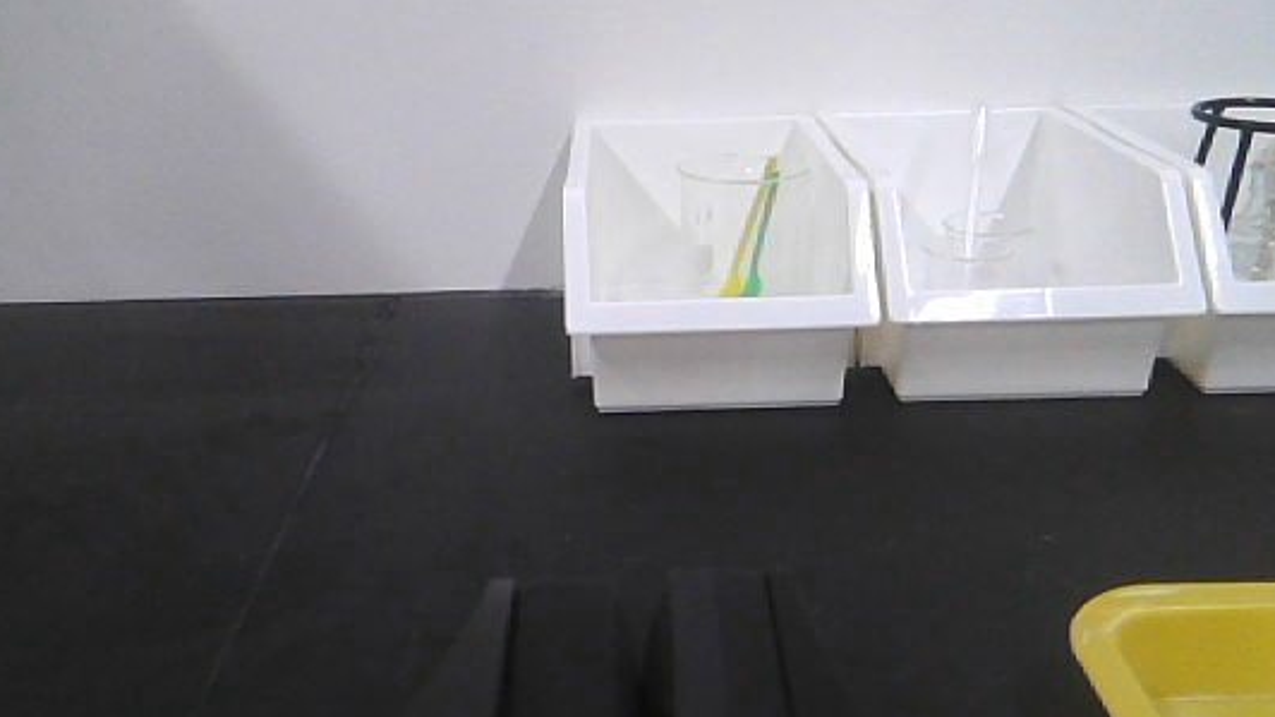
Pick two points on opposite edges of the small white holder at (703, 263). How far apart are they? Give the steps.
True size: about 15.2 cm
Endpoints: (566, 265), (873, 261)
Size in pixels = sqrt((873 - 566)^2 + (265 - 261)^2) = 307 px
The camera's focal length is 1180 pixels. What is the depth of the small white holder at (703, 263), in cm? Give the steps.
Distance from the camera = focal length * true size / size in pixels = 1180 * 15.2 / 307 = 58.4 cm
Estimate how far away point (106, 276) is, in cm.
80.1
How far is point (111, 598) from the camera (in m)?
0.472
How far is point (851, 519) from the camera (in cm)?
51.2
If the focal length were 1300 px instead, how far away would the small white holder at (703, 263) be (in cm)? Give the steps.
Distance from the camera = focal length * true size / size in pixels = 1300 * 15.2 / 307 = 64.4 cm
